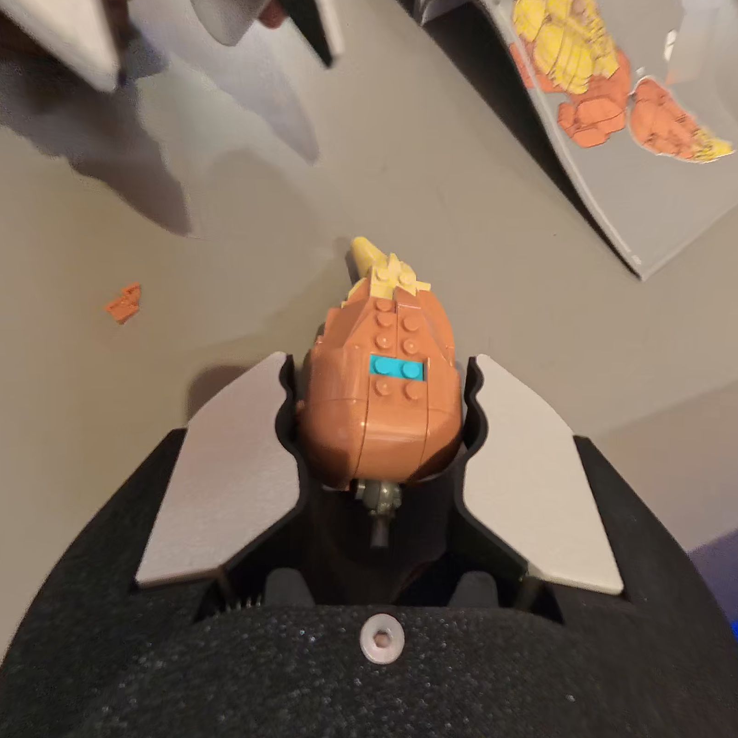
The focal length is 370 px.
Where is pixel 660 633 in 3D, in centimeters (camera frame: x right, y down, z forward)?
(4.3, 3.9, 5.2)

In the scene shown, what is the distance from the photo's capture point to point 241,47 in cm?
18.6

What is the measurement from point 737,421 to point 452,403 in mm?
161

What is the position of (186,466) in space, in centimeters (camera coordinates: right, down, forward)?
(-3.9, 2.1, 8.1)

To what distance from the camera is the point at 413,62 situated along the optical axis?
7.72 inches

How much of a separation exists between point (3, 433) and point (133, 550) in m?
0.111

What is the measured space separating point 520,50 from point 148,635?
0.788 ft

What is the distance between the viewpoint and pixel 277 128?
0.177m

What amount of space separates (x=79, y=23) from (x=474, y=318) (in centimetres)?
14.4

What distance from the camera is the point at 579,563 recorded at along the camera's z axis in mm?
62

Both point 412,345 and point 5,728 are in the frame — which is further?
point 412,345

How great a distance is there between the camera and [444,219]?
17.6cm

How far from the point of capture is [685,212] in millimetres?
191

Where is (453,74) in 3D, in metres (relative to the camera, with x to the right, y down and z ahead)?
(0.045, -0.154, 0.197)

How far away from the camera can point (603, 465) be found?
8.1cm

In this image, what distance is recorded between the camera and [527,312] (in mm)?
169

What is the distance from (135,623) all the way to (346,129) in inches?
7.84

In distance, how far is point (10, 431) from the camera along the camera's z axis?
134 millimetres

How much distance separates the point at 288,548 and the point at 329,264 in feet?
0.401
